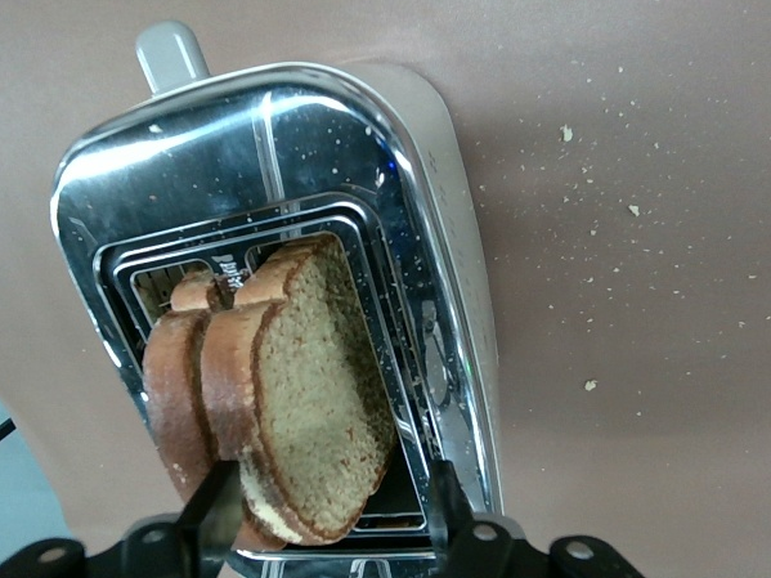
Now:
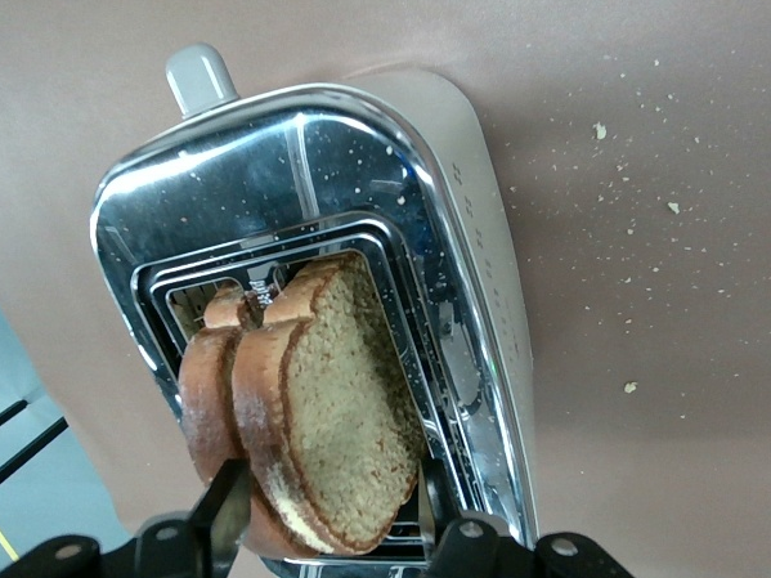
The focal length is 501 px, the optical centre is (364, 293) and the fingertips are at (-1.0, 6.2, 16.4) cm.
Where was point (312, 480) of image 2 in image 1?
[282, 465]
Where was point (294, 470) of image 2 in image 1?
[264, 454]
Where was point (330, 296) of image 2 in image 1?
[303, 280]
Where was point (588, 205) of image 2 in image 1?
[554, 205]
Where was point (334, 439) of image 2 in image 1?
[304, 425]
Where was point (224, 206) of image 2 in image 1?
[196, 184]
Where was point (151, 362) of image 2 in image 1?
[111, 350]
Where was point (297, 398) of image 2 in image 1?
[269, 380]
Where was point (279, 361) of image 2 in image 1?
[251, 341]
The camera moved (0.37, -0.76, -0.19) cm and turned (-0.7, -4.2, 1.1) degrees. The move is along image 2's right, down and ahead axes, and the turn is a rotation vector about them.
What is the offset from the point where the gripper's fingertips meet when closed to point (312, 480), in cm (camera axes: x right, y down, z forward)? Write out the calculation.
Same point in image 1: (282, 465)
Lens distortion: small
Without the rotation = (282, 465) rotated by (0.7, 4.2, -1.1) degrees = (323, 458)
Parallax in y = 458 − 480 = -22 px
Pixels from centre = 458 − 293 = 165 px
Depth = (focal length × move down − pixels from centre × move ahead) ÷ parallax = (501 × (-0.76) − 165 × (-0.19)) ÷ (-22) = (-380.76 − (-31.35)) ÷ (-22) = -349.41 ÷ (-22) = 15.9 cm
Right of the camera = (x − centre x) × depth ÷ focal length = (312 − 364) × 15.9 ÷ 501 = -1.7 cm
Down from the camera = (y − centre y) × depth ÷ focal length = (480 − 293) × 15.9 ÷ 501 = 5.9 cm
Offset = (right, down, depth) − fingertips = (-1.7, 5.9, 15.9) − (-1.0, 6.2, 16.4) = (-0.7, -0.3, -0.5) cm
Is that point where the fingertips would close? yes
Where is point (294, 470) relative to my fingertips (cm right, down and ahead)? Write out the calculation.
Same point in image 1: (264, 454)
Lens distortion: small
Without the rotation = (264, 454) rotated by (0.7, 4.2, -1.1) degrees = (305, 447)
Parallax in y = 447 − 470 = -23 px
Pixels from centre = 447 − 293 = 154 px
Depth = (focal length × move down − pixels from centre × move ahead) ÷ parallax = (501 × (-0.76) − 154 × (-0.19)) ÷ (-23) = (-380.76 − (-29.26)) ÷ (-23) = -351.5 ÷ (-23) = 15.3 cm
Right of the camera = (x − centre x) × depth ÷ focal length = (294 − 364) × 15.3 ÷ 501 = -2.1 cm
Down from the camera = (y − centre y) × depth ÷ focal length = (470 − 293) × 15.3 ÷ 501 = 5.4 cm
Offset = (right, down, depth) − fingertips = (-2.1, 5.4, 15.3) − (-1.0, 6.2, 16.4) = (-1.1, -0.8, -1.1) cm
Is that point where the fingertips would close? yes
